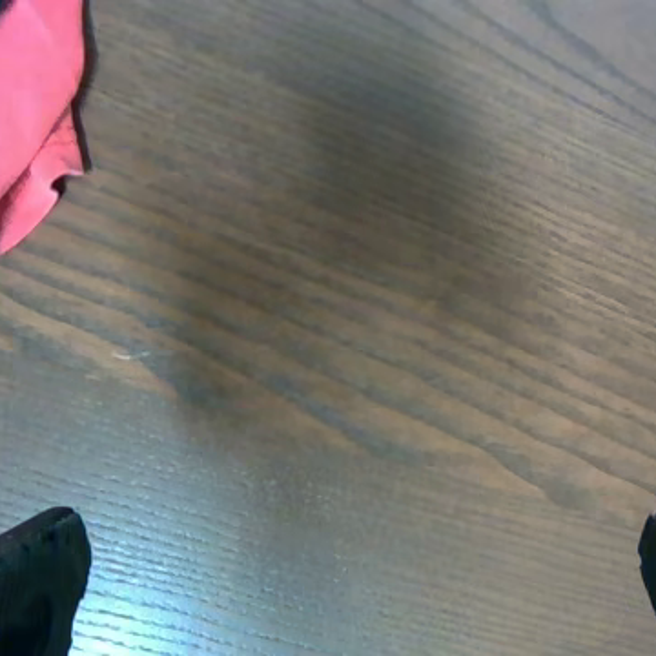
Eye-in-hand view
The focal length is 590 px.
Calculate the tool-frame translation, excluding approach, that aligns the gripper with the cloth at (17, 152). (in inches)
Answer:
4.9 inches left, 1.5 inches up
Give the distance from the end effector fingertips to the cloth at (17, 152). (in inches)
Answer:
~7.6 inches
